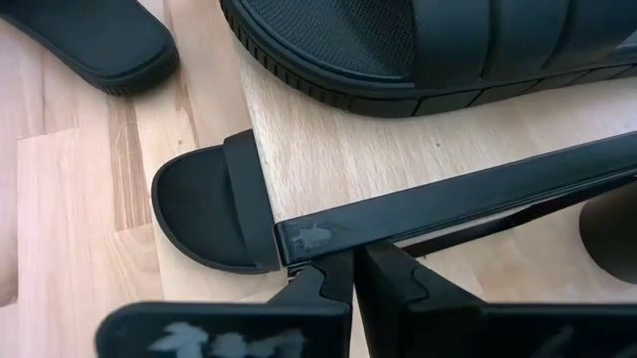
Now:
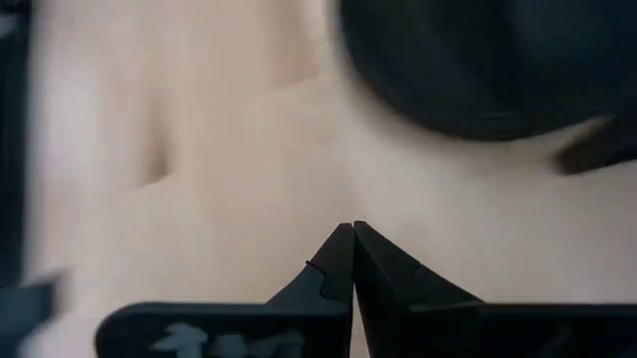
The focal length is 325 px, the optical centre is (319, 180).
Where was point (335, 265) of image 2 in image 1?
on the gripper
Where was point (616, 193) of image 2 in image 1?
hidden
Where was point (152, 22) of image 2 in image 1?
out of view
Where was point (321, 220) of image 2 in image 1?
hidden
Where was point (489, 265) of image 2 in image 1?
out of view
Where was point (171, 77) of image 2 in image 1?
out of view
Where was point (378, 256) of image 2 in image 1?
on the gripper
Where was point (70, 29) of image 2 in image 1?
out of view
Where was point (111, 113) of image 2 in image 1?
out of view
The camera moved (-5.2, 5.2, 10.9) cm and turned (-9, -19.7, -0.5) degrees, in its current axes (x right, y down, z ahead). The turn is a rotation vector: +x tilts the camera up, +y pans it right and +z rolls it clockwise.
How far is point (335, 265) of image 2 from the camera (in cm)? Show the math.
In image 1: it moves with the camera, so can't triangulate
Depth by eye ≈ 7.3 cm
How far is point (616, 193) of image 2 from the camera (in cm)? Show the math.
In image 1: hidden, so can't triangulate
Depth by eye ≈ 13.3 cm
